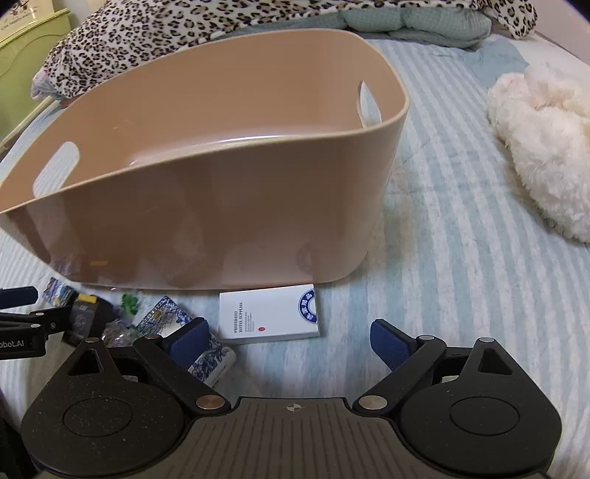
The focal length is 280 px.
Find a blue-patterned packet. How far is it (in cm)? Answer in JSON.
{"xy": [212, 362], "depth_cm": 14.1}
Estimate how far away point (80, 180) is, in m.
0.219
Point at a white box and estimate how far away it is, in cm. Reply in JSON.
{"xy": [267, 313], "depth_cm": 15.6}
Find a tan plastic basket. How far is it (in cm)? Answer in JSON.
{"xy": [207, 220], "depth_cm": 10.9}
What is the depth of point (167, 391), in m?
0.063
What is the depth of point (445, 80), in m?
0.324
